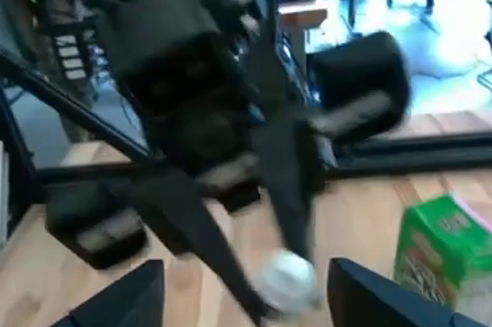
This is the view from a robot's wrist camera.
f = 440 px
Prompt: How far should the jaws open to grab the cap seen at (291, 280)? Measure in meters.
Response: Probably around 0.024 meters.

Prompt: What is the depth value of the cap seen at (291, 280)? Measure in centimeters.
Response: Somewhere near 15.4 centimeters.

